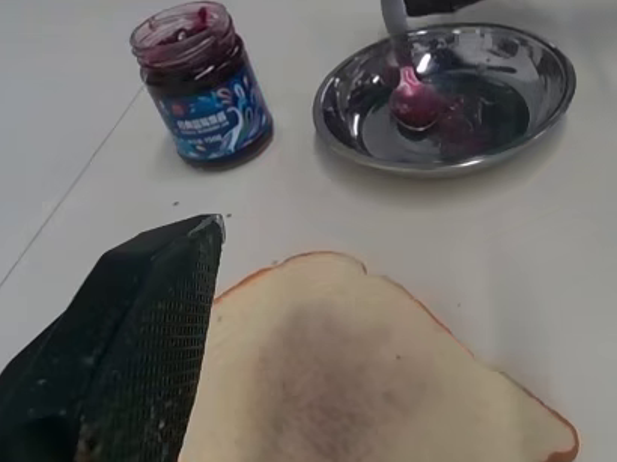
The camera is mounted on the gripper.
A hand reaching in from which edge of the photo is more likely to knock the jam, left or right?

Left

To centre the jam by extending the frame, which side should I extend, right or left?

Left

